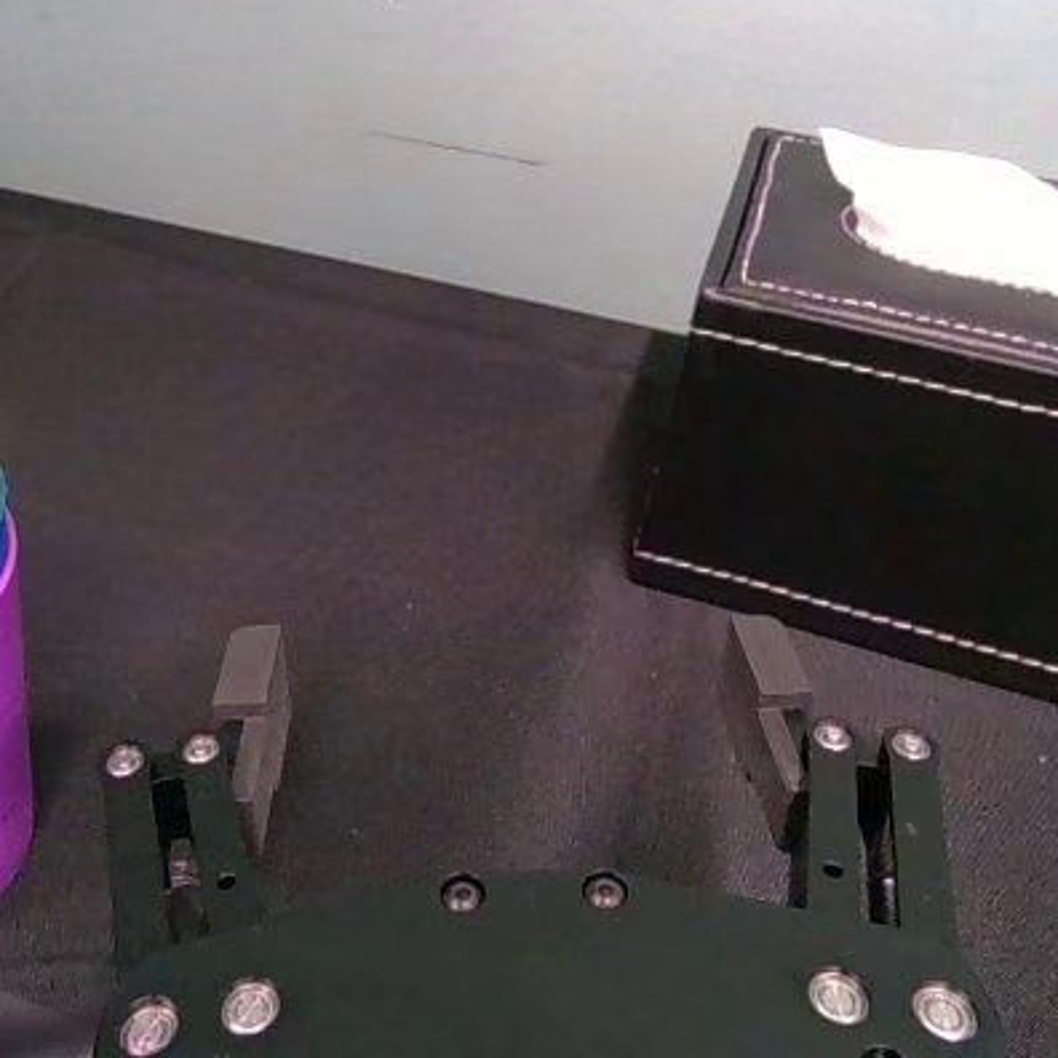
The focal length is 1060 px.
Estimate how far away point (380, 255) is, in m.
0.752
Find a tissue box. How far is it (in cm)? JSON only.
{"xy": [1005, 484], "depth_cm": 24.9}
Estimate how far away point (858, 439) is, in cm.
25.5
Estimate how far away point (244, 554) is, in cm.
30.3
